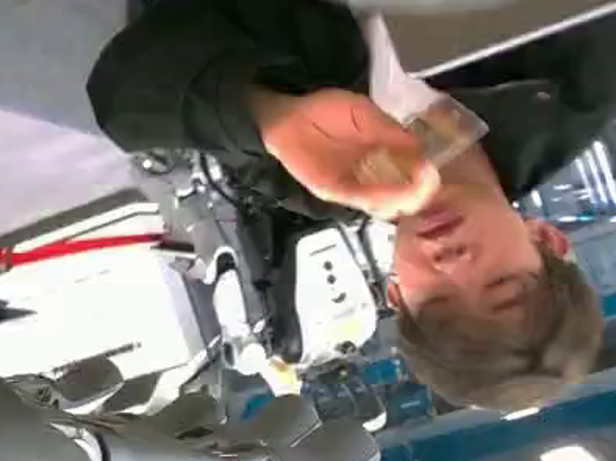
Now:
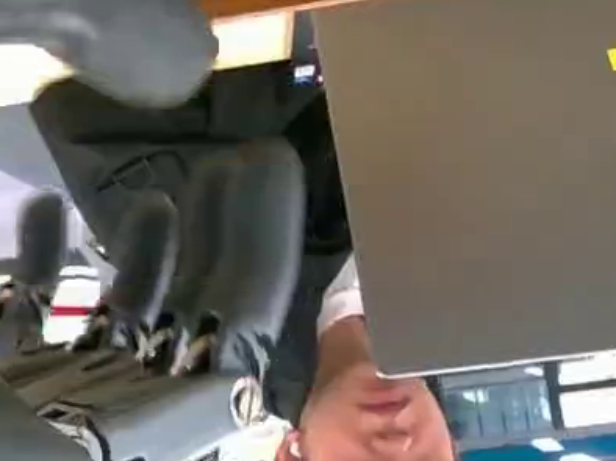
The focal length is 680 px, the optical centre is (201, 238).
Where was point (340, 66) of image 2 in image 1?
out of view
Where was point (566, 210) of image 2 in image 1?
out of view
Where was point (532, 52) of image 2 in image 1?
out of view
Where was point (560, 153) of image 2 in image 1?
out of view
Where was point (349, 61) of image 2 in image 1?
out of view
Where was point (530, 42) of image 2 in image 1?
out of view
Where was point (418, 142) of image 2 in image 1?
out of view
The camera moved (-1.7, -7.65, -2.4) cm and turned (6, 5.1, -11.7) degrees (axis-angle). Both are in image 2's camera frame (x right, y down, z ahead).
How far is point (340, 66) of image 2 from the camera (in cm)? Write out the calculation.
In image 1: out of view, so can't triangulate
Depth by eye ≈ 36.0 cm
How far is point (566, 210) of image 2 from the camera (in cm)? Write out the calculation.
In image 1: out of view, so can't triangulate
Depth by eye ≈ 32.5 cm
